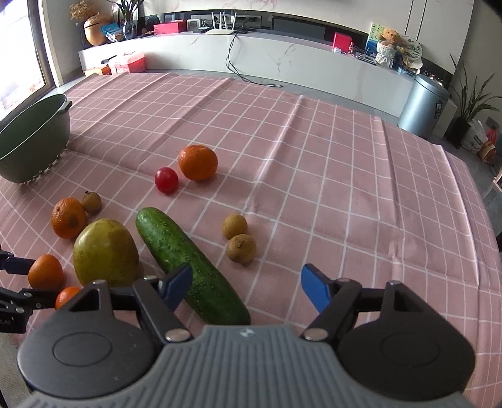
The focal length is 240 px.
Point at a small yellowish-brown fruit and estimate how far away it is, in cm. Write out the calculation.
Location: (241, 248)
Endpoints: (227, 244), (256, 253)
Span in the image = sqrt((256 - 227)^2 + (253 - 244)^2) = 30 px
Actual span: about 2.7 cm
Depth = focal length * actual span / span in the image = 240 * 2.7 / 30 = 21.6 cm
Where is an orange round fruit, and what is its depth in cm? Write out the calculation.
Location: (197, 162)
Endpoints: (178, 163), (217, 163)
Span in the image = 217 - 178 = 39 px
Actual span: about 4.5 cm
Depth = focal length * actual span / span in the image = 240 * 4.5 / 39 = 27.7 cm
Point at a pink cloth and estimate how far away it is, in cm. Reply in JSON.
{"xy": [333, 189], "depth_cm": 28.2}
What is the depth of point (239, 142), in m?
0.33
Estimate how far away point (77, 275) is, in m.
0.15
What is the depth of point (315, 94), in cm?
136.8
